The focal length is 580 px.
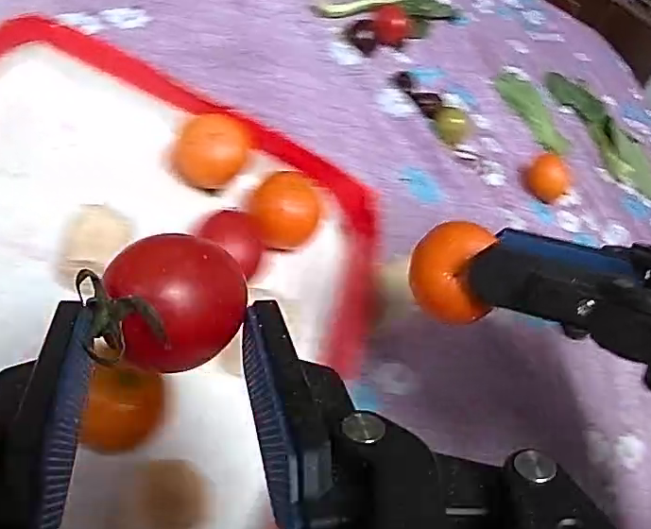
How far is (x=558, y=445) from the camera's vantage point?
0.939 ft

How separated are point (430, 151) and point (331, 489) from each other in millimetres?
317

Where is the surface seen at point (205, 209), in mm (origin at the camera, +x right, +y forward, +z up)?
(-54, 260, 25)

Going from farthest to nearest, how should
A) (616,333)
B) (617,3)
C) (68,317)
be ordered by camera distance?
(617,3) → (616,333) → (68,317)

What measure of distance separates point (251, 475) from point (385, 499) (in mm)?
136

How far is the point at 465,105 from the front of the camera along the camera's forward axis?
17.67 inches

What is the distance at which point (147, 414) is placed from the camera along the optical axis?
0.540 feet

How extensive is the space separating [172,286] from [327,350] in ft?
0.44

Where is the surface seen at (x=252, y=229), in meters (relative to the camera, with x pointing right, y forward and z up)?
(-0.029, 0.230, 0.014)

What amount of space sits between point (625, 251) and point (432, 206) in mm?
165

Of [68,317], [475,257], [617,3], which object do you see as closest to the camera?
[68,317]

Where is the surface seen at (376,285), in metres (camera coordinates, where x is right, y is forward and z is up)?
(0.023, 0.265, -0.010)

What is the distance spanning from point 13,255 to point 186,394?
0.08m

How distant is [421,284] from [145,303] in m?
0.11

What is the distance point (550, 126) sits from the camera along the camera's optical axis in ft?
1.61

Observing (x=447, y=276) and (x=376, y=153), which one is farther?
(x=376, y=153)

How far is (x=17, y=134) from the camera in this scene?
229 mm

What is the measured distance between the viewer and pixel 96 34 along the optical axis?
304 millimetres

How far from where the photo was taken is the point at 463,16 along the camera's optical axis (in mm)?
585

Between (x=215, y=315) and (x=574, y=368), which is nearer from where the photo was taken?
(x=215, y=315)

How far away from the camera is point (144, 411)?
6.42 inches

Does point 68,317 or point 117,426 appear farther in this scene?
point 117,426

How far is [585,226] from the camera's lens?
422 millimetres
